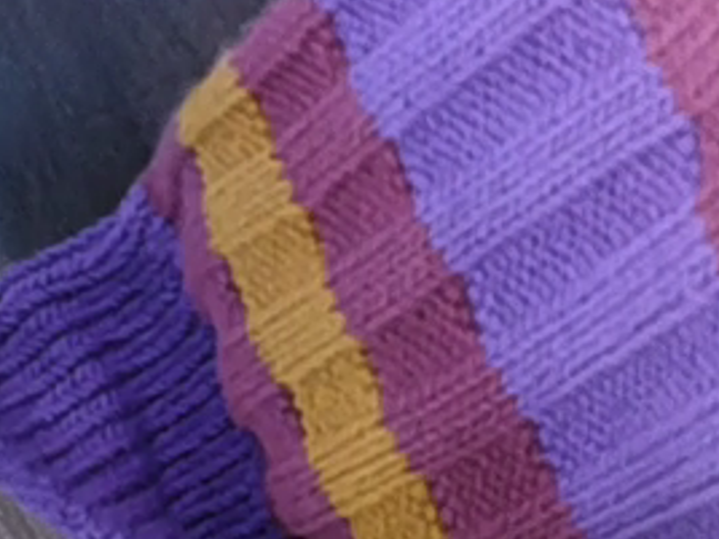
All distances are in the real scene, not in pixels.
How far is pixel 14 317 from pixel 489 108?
0.172ft

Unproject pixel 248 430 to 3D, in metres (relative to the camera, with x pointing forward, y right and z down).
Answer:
(0.085, -0.010, 0.015)

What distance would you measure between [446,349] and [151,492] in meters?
0.04

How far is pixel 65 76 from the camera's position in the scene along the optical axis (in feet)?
0.37

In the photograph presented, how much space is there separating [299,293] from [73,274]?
2.7 centimetres

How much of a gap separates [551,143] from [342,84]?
1.9cm

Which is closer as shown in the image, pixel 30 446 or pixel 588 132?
pixel 588 132

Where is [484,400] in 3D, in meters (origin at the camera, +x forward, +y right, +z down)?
(0.068, 0.009, 0.010)

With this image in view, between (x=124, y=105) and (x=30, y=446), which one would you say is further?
(x=124, y=105)

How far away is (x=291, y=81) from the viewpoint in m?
0.08

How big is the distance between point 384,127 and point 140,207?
0.108ft

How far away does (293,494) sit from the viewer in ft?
0.27

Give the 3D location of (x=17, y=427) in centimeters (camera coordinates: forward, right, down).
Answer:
(8.5, -3.3, 1.6)

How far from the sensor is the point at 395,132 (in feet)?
0.23

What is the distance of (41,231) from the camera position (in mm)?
121

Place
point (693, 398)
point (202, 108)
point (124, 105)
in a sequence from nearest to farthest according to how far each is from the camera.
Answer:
point (693, 398), point (202, 108), point (124, 105)

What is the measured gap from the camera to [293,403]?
80mm

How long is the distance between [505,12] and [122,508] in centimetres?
5.8

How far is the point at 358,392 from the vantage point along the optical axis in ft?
0.25

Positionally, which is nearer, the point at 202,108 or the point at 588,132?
the point at 588,132

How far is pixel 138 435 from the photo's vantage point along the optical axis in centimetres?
8.7

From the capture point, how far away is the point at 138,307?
0.295 ft

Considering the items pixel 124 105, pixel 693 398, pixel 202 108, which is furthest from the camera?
pixel 124 105
